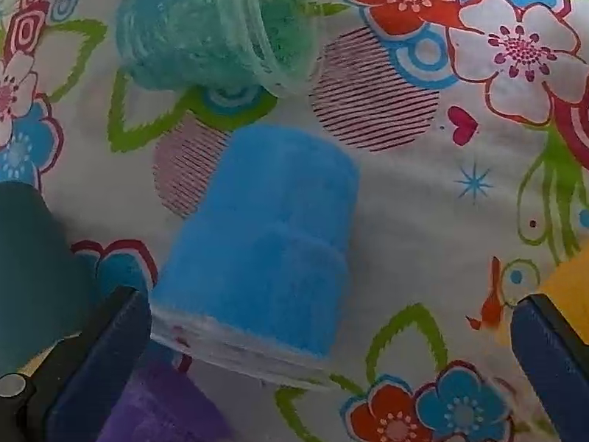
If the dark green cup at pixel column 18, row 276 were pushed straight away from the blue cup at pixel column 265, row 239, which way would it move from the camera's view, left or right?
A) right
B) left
B) left
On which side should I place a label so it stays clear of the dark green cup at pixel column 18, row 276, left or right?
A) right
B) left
A) right
